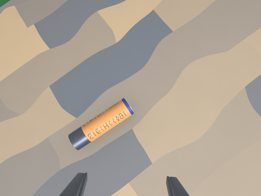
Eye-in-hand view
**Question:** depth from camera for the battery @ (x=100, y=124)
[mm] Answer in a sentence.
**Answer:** The depth of the battery @ (x=100, y=124) is 210 mm.

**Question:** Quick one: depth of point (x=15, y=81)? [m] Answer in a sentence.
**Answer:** The estimated depth of point (x=15, y=81) from the camera is 0.257 m.

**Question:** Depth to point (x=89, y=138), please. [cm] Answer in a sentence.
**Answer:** Relative to the camera, point (x=89, y=138) sits at a depth of 21.1 cm.

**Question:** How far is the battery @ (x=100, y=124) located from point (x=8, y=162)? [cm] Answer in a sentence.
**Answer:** The real-world distance between the battery @ (x=100, y=124) and point (x=8, y=162) is approximately 10.8 cm.

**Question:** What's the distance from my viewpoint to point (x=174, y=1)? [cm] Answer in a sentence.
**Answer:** Point (x=174, y=1) is at a depth of 25.9 cm.

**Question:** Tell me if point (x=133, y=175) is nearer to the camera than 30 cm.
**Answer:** Yes

